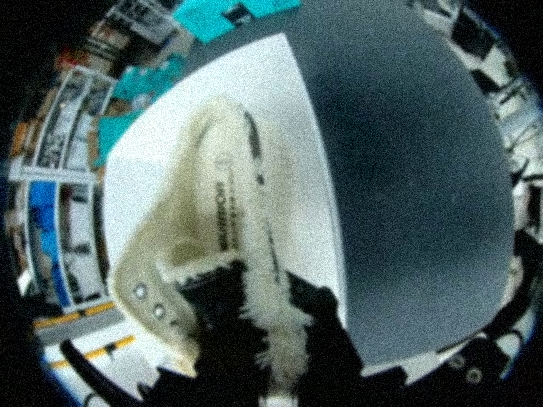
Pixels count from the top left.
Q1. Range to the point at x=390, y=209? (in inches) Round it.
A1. 7

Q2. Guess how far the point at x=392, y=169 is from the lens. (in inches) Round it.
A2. 7

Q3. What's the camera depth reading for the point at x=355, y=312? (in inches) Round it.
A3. 8

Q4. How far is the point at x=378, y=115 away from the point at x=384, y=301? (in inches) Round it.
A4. 10

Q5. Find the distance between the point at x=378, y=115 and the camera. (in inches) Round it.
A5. 7

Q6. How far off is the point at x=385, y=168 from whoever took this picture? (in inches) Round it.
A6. 7

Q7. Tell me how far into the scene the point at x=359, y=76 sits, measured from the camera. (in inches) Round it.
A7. 8

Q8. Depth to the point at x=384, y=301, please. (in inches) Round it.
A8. 7

